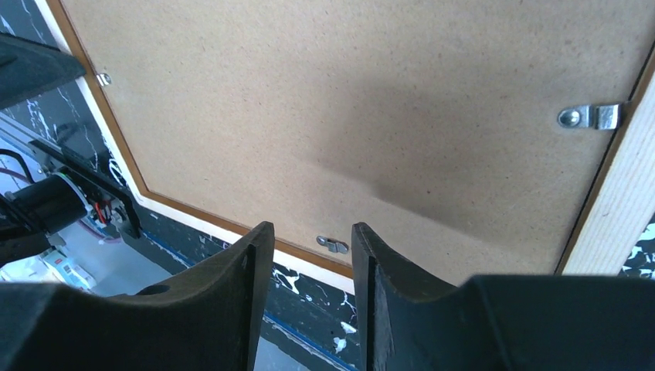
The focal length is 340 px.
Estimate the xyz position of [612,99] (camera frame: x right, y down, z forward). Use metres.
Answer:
(0.087, -0.027, 0.101)

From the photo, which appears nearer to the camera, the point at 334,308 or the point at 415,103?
the point at 415,103

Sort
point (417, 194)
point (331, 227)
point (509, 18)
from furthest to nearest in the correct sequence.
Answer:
1. point (331, 227)
2. point (417, 194)
3. point (509, 18)

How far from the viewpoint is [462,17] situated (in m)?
0.110

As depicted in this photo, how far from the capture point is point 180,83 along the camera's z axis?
0.659 feet

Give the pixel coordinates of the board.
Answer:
(347,100)

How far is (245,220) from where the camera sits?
0.812 ft

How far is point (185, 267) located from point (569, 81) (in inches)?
15.23

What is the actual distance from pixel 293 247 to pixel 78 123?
0.891 ft

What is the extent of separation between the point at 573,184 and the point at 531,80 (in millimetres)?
41

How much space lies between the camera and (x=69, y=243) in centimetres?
67.5

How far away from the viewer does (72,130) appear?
0.353 m

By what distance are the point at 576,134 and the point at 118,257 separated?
0.604 metres

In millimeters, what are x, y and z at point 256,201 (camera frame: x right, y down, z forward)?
(-48, 8, 228)

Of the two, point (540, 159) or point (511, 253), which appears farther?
point (511, 253)

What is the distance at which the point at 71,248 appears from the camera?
0.687 m

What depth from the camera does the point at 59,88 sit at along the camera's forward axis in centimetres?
31.5

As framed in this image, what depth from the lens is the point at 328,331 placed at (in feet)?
0.962
